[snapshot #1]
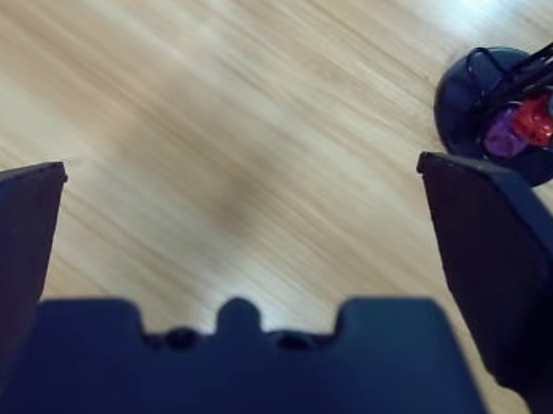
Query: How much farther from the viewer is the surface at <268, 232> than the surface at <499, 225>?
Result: 9.2 inches
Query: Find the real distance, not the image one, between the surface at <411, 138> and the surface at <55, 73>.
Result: 10.3 inches
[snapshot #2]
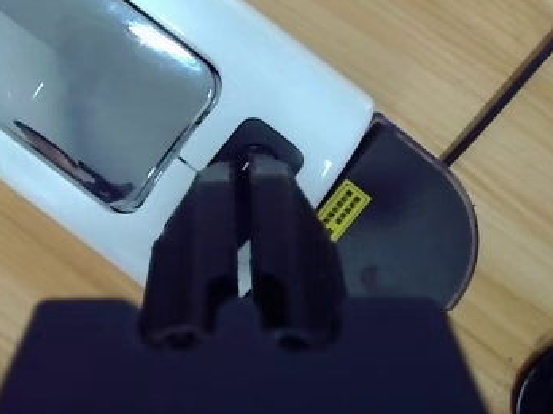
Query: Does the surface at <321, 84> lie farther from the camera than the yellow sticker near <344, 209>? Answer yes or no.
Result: no
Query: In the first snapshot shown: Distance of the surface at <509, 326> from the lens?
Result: 3.6 inches
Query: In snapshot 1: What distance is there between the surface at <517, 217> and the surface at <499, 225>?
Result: 0.2 inches
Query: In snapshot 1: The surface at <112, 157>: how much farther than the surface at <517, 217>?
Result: 8.9 inches
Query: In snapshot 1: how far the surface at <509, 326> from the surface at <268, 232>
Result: 9.5 inches
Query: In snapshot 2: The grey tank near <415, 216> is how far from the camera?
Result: 7.2 inches
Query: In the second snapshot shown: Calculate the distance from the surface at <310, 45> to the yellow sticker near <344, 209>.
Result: 7.7 inches
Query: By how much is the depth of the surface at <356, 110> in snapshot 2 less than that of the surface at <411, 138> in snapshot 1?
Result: 8.5 inches
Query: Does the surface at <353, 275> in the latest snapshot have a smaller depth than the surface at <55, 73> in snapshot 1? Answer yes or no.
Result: yes
